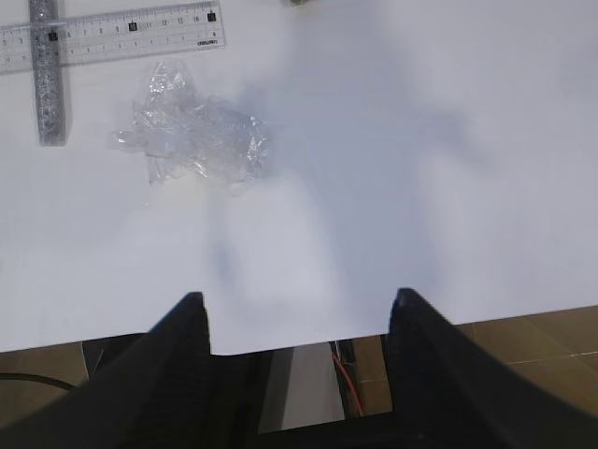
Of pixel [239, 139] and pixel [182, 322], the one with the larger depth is pixel [239, 139].
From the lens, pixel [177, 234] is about 31.3 cm away.
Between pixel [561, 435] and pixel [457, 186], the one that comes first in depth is pixel [561, 435].
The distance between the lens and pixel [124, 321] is 32.1 cm.
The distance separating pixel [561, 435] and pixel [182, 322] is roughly 7.0 cm.
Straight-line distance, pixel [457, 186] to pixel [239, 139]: 14.6 cm.
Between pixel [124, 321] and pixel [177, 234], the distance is 7.2 cm.
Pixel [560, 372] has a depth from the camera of 103.1 cm.
